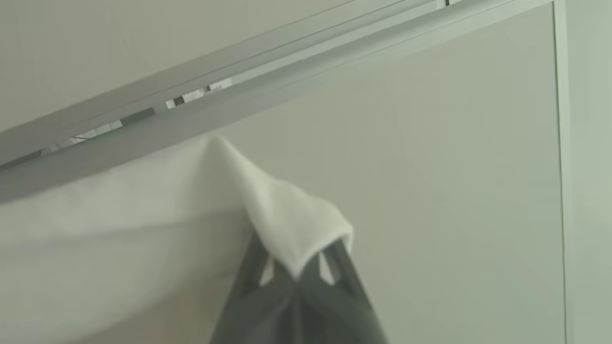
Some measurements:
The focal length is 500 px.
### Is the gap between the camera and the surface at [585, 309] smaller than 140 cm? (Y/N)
Y

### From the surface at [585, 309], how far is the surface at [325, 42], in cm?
61.7 cm or so.

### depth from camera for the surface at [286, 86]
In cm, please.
Around 52.4 cm.

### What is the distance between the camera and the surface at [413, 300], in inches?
The depth is 27.5 in.

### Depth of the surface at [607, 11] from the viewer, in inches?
The camera is 23.5 in from the surface at [607, 11].

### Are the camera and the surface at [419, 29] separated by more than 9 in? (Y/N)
Y

